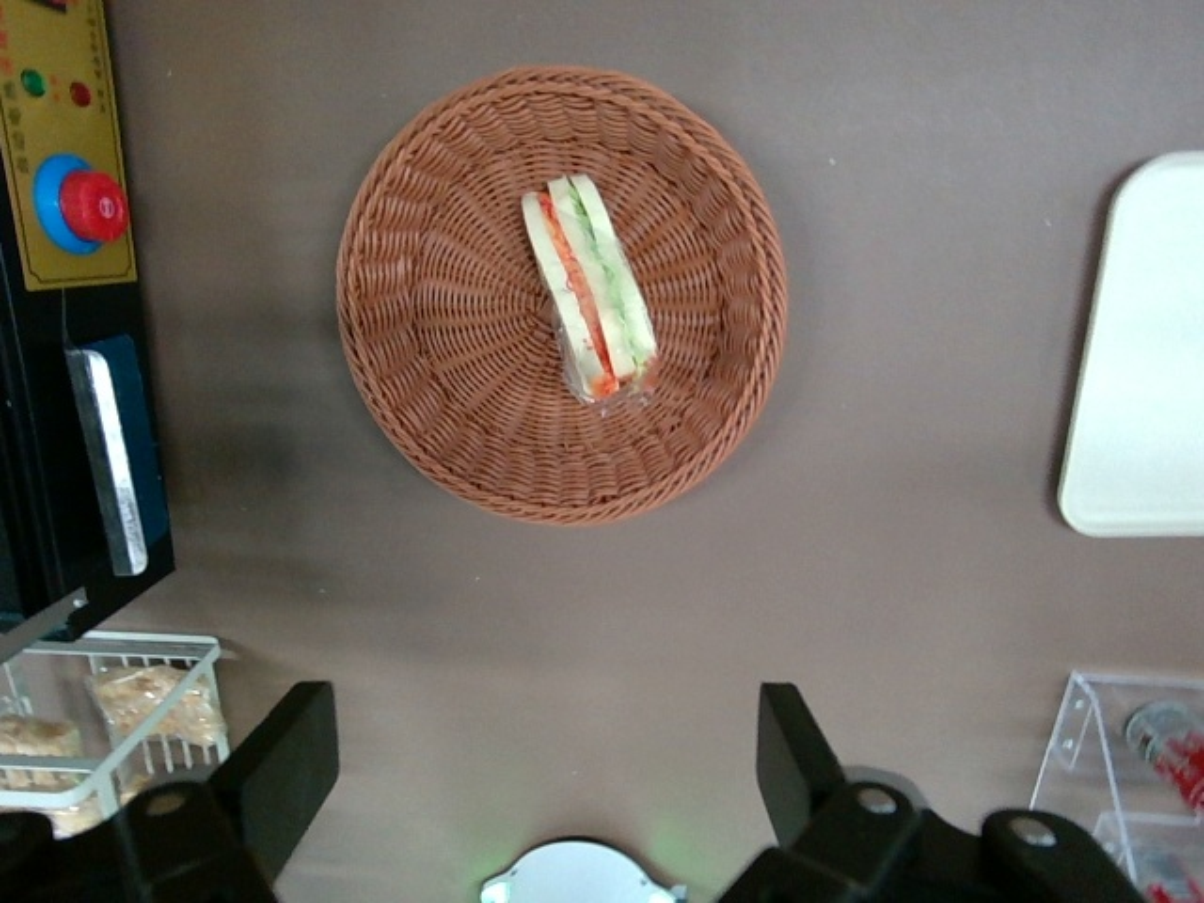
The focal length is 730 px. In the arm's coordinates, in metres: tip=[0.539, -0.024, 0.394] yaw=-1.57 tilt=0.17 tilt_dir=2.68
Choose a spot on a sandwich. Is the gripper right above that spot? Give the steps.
Sandwich: pixel (608, 343)
Spot straight below the gripper: (626, 367)
Error right in the picture ≈ -0.005 m
Error up in the picture ≈ 0.036 m
Picture right, in the arm's axes = (cos(yaw), sin(yaw)) = (cos(-1.57), sin(-1.57)) = (0.001, -1.000)
Picture up, in the arm's axes = (-sin(yaw), cos(yaw)) = (1.000, 0.001)
Move = error right × picture right + error up × picture up = -0.005 × (0.001, -1.000) + 0.036 × (1.000, 0.001) = (0.036, 0.005) m
New position = tip + move = (0.539, -0.024) + (0.036, 0.005) = (0.575, -0.019) m
Length of the move = √(0.036² + 0.005²) = 0.036 m
Lined up (within 0.02 m)? 0.036 ≥ 0.02, so no
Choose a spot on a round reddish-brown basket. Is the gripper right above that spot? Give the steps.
Round reddish-brown basket: pixel (444, 309)
Spot straight below the gripper: (626, 367)
Error right in the picture ≈ -0.128 m
Error up in the picture ≈ 0.043 m
Picture right, in the arm's axes = (cos(yaw), sin(yaw)) = (cos(-1.57), sin(-1.57)) = (0.001, -1.000)
Picture up, in the arm's axes = (-sin(yaw), cos(yaw)) = (1.000, 0.001)
Move = error right × picture right + error up × picture up = -0.128 × (0.001, -1.000) + 0.043 × (1.000, 0.001) = (0.043, 0.128) m
New position = tip + move = (0.539, -0.024) + (0.043, 0.128) = (0.582, 0.104) m
Length of the move = √(0.043² + 0.128²) = 0.135 m
Lined up (within 0.02 m)? 0.135 ≥ 0.02, so no
